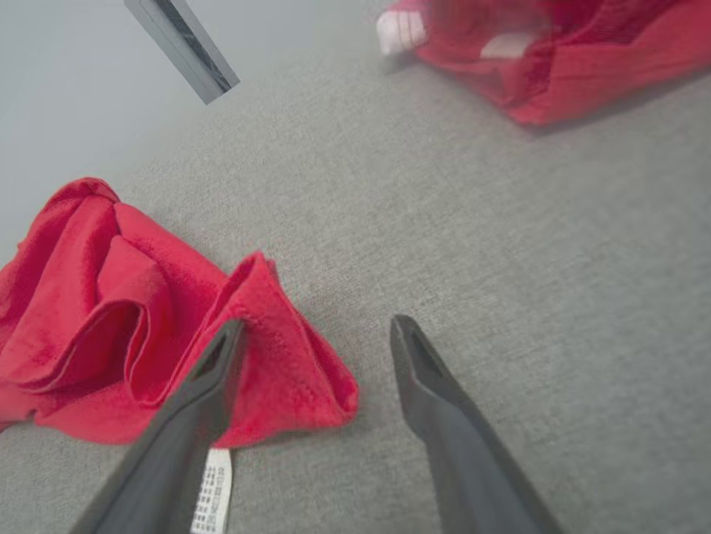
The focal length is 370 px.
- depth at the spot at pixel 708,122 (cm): 12.4
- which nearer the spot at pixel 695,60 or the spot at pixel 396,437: spot at pixel 396,437
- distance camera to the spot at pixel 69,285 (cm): 15.9
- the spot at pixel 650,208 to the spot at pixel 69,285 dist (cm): 22.8
